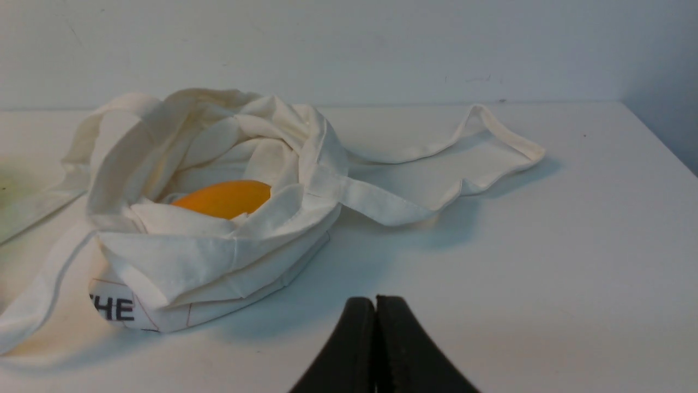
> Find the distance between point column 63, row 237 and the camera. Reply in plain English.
Point column 63, row 237 lies at roughly 28.0 cm from the camera.
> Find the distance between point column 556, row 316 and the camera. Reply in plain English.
Point column 556, row 316 lies at roughly 31.8 cm from the camera.
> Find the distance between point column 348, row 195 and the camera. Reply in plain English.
Point column 348, row 195 lies at roughly 34.7 cm from the camera.
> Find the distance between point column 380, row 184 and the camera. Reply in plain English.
Point column 380, row 184 lies at roughly 45.7 cm from the camera.
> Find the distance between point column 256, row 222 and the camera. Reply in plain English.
Point column 256, row 222 lies at roughly 31.6 cm from the camera.
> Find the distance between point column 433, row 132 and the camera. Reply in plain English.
Point column 433, row 132 lies at roughly 53.8 cm from the camera.
